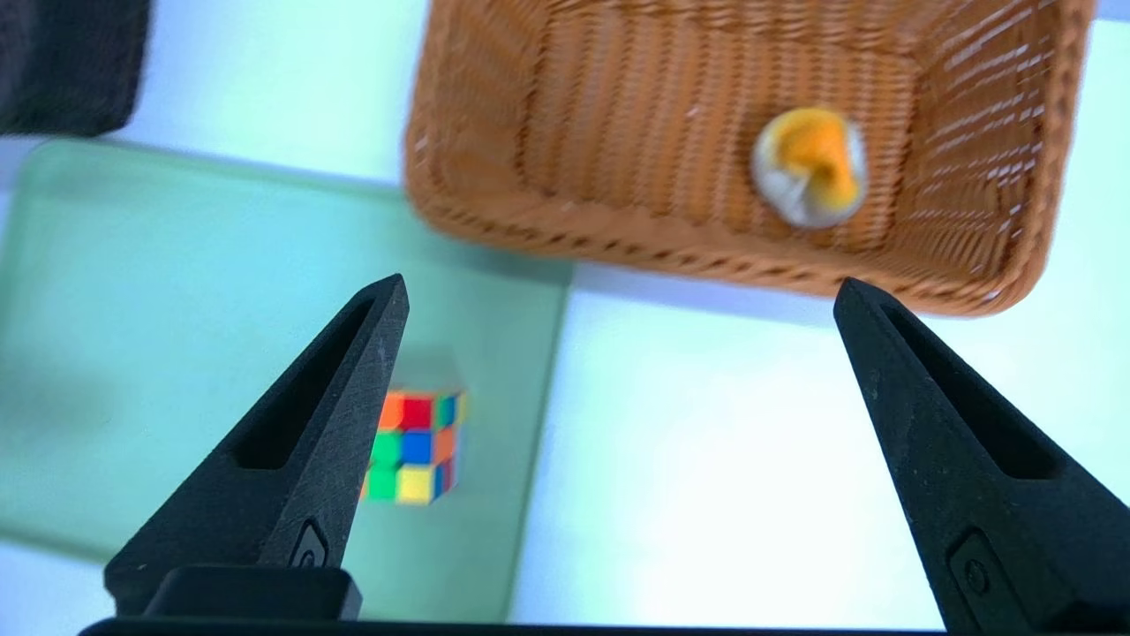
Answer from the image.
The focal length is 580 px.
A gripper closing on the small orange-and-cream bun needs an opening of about 6.1 centimeters.
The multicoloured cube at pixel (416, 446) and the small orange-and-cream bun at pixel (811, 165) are 26.2 centimeters apart.
